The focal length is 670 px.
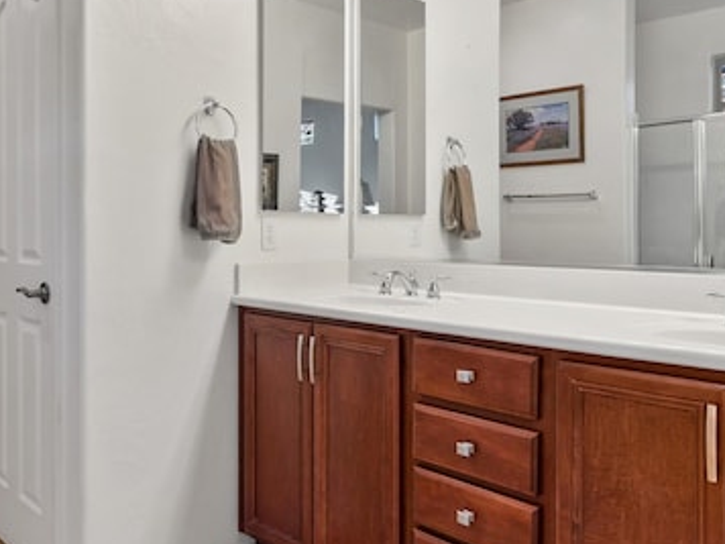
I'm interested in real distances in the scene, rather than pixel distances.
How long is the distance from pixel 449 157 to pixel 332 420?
1.02 metres

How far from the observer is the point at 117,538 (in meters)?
1.90

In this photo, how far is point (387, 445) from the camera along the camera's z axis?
1761 mm

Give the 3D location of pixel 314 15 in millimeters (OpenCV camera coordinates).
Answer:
(-178, -939, 2412)

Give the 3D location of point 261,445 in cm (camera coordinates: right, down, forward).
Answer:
(-32, 54, 213)

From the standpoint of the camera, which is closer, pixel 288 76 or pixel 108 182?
pixel 108 182

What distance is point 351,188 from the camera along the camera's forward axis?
2.58 meters

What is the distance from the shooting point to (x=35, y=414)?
2.06 meters

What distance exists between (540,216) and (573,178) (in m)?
0.15

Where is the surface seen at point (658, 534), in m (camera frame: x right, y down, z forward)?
(0.54, 0.48, 1.32)

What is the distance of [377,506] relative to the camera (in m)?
1.80

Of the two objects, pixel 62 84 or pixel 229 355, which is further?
pixel 229 355

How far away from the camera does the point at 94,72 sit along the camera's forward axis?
69.8 inches

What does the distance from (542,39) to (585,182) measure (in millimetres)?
463

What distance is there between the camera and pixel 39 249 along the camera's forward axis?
2.01 m

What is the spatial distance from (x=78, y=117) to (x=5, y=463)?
1.28 m

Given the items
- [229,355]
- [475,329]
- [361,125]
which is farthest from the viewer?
[361,125]

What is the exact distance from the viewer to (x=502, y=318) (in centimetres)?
172

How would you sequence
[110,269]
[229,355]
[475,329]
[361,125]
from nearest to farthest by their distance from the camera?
1. [475,329]
2. [110,269]
3. [229,355]
4. [361,125]

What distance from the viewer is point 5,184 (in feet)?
7.21

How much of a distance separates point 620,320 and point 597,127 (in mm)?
594

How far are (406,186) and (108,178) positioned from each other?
1100 millimetres

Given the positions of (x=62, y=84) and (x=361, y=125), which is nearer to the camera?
(x=62, y=84)
